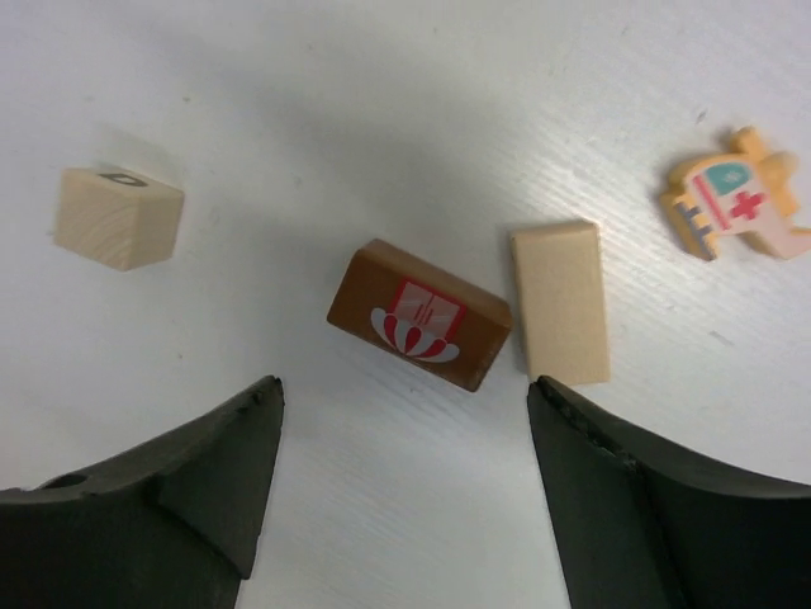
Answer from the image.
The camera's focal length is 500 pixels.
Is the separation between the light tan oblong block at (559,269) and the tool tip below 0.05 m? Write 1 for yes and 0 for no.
0

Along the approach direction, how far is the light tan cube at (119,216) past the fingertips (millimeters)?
approximately 59 mm

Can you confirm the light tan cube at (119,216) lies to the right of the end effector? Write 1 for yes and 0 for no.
0

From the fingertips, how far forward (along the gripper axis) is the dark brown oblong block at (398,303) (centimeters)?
approximately 3.2 cm

